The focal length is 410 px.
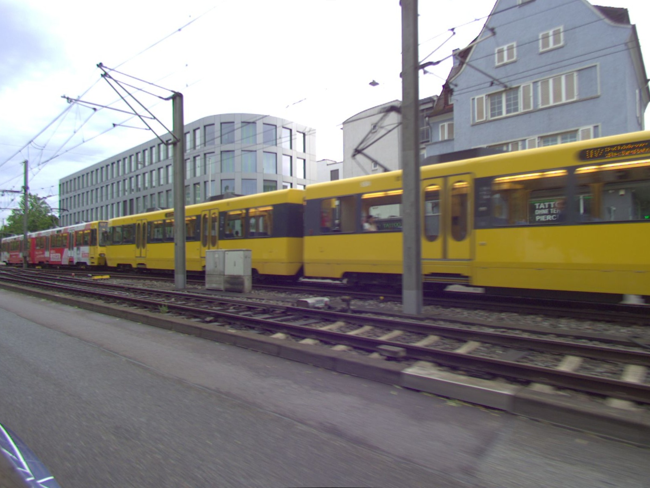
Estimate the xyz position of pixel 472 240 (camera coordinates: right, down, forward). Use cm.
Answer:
(346, -7, 942)

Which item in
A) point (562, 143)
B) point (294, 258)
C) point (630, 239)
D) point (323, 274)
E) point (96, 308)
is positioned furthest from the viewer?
point (323, 274)

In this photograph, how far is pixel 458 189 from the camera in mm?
9819

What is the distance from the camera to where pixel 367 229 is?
14.1 metres

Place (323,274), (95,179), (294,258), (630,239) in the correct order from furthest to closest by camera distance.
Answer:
(95,179), (323,274), (294,258), (630,239)

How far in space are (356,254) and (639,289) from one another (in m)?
6.67

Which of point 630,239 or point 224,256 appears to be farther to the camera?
point 224,256

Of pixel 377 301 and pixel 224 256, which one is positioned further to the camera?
pixel 224 256

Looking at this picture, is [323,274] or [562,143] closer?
[562,143]

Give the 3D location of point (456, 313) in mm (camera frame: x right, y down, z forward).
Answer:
(2997, 1528, 9162)

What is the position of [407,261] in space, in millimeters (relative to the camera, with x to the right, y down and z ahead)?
(2164, 444, 10624)

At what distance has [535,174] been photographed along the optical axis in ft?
28.1

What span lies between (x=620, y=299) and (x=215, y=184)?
1907 inches

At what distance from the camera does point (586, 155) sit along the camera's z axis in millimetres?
7895

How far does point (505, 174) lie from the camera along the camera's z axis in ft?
29.5

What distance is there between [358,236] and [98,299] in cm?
804

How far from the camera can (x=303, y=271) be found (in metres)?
13.5

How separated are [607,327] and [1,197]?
164ft

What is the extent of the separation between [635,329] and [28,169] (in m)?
50.8

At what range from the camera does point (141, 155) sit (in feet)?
211

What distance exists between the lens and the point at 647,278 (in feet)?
23.6

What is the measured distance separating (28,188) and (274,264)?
40160 mm

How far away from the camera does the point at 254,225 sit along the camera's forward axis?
1938 cm
